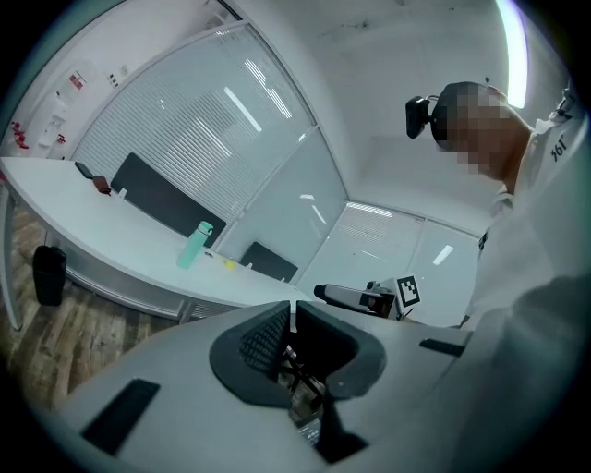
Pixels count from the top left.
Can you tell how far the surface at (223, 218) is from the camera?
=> About 39.2in from the camera.
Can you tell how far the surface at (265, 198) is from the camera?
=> About 46.9in from the camera.
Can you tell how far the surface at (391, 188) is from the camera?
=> About 71.4in from the camera.
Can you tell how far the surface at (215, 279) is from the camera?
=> About 25.3in from the camera.
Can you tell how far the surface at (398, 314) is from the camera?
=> About 7.0in from the camera.
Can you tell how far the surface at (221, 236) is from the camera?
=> About 40.1in from the camera.
